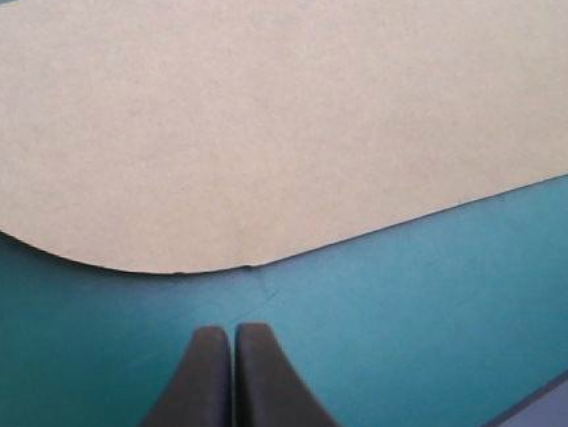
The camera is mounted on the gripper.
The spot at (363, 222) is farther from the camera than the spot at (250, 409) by 0.121 meters.
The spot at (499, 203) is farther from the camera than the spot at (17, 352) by 0.035 meters.
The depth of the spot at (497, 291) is 0.214 meters.
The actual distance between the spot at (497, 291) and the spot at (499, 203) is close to 0.028 meters.
